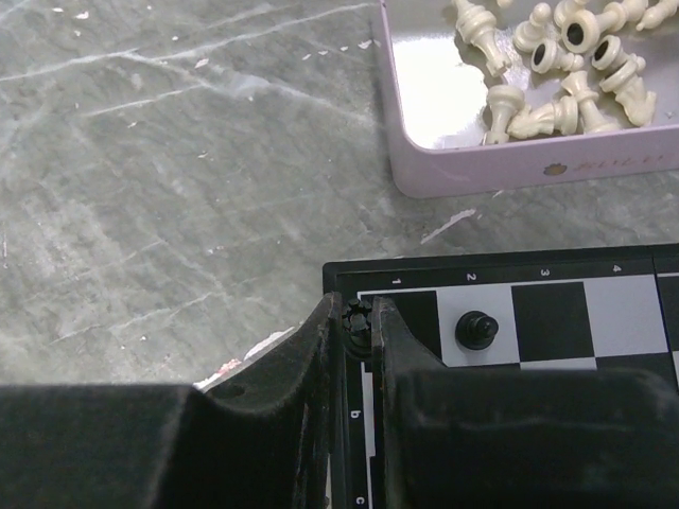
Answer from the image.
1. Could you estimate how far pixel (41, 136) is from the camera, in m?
~0.231 m
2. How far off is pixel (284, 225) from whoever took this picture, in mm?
~215 mm
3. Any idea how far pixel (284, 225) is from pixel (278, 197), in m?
~0.014 m
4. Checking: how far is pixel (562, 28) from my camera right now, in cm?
~21.7 cm
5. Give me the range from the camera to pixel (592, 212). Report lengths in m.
~0.209 m
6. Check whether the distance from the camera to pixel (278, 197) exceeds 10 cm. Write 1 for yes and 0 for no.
1
